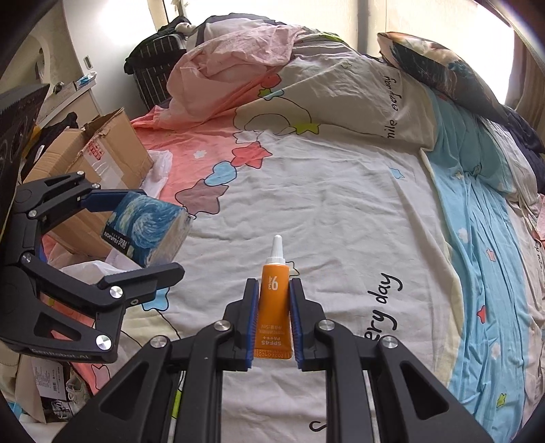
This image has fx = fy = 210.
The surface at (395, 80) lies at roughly 13.1 in from the camera.
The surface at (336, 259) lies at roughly 9.7 in from the camera.
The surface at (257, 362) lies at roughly 7.5 in from the camera.
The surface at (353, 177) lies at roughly 12.6 in from the camera.
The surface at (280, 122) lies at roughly 16.9 in from the camera.
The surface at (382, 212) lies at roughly 11.0 in from the camera.
